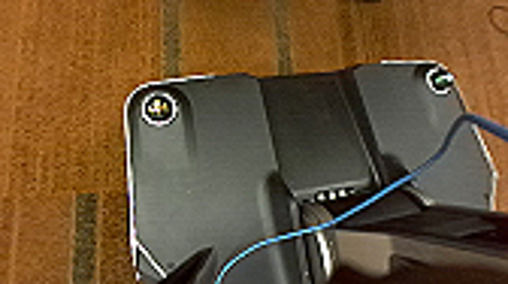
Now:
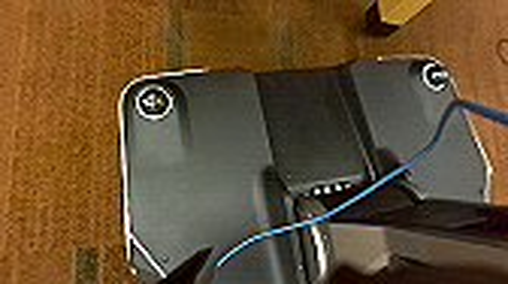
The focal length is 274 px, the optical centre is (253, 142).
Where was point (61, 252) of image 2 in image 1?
[61, 196]
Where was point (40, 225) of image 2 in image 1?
[41, 170]
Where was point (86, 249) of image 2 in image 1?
[85, 194]
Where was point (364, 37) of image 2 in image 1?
[356, 1]
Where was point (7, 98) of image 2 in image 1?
[10, 51]
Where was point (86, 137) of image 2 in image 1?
[85, 89]
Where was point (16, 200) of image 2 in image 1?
[18, 147]
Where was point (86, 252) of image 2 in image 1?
[85, 197]
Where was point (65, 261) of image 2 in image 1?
[65, 204]
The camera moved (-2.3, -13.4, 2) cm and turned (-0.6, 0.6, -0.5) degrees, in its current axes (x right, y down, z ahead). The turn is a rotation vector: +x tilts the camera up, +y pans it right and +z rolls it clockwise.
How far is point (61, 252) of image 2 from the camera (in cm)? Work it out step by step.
Match in image 1: (61, 196)
Lens distortion: small
With the camera's turn undone = (61, 196) rotated by (0.6, -0.6, 0.5) degrees = (57, 192)
Disparity in y = 192 − 252 = -60 px
Pixels from centre = 192 − 142 = 50 px
Depth = (focal length × move down − pixels from centre × move ahead) ÷ disparity = (274 × (-13.4) − 50 × 2) ÷ (-60) = (-3671.6 − 100) ÷ (-60) = -3771.6 ÷ (-60) = 62.9 cm
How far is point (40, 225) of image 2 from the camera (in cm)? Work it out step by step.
Match in image 1: (41, 170)
Lens distortion: small
With the camera's turn undone = (41, 170) rotated by (0.6, -0.6, 0.5) degrees = (36, 165)
Disparity in y = 165 − 225 = -60 px
Pixels from centre = 165 − 142 = 23 px
Depth = (focal length × move down − pixels from centre × move ahead) ÷ disparity = (274 × (-13.4) − 23 × 2) ÷ (-60) = (-3671.6 − 46) ÷ (-60) = -3717.6 ÷ (-60) = 62.0 cm
